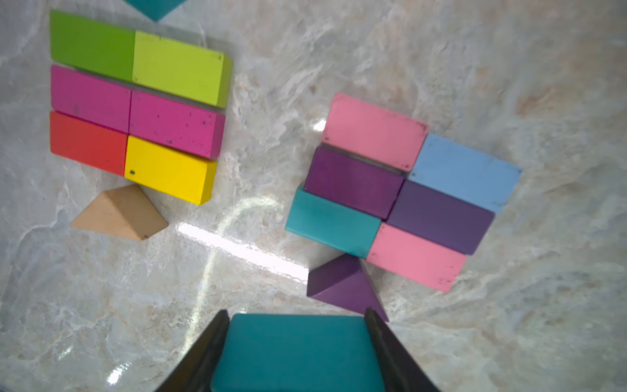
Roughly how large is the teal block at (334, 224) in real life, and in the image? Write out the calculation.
Actual size ≈ 6.0 cm
Opposite edges: (291, 208), (373, 240)
Apparent size = √((373 − 291)² + (240 − 208)²) = 88 px
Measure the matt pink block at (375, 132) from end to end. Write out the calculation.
Actual size ≈ 6.0 cm
Opposite edges: (328, 116), (420, 149)
Apparent size = √((420 − 328)² + (149 − 116)²) = 98 px
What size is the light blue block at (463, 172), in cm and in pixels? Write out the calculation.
Actual size ≈ 6.0 cm
Opposite edges: (418, 156), (511, 191)
Apparent size = √((511 − 418)² + (191 − 156)²) = 99 px
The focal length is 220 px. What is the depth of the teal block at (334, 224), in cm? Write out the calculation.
Depth = focal length × actual size / apparent size = 220 × 6.0 / 88 = 15.0 cm
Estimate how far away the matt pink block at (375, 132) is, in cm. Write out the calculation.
Depth = focal length × actual size / apparent size = 220 × 6.0 / 98 = 13.5 cm
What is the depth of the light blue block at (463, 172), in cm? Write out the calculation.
Depth = focal length × actual size / apparent size = 220 × 6.0 / 99 = 13.3 cm
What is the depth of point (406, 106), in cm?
14.3
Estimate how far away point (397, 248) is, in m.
0.150
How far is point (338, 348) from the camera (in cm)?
7.4
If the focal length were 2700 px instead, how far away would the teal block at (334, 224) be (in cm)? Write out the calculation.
Depth = focal length × actual size / apparent size = 2700 × 6.0 / 88 = 184.1 cm
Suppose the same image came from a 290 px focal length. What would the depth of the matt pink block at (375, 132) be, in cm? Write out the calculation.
Depth = focal length × actual size / apparent size = 290 × 6.0 / 98 = 17.8 cm
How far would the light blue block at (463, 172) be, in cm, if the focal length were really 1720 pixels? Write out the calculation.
Depth = focal length × actual size / apparent size = 1720 × 6.0 / 99 = 104.2 cm
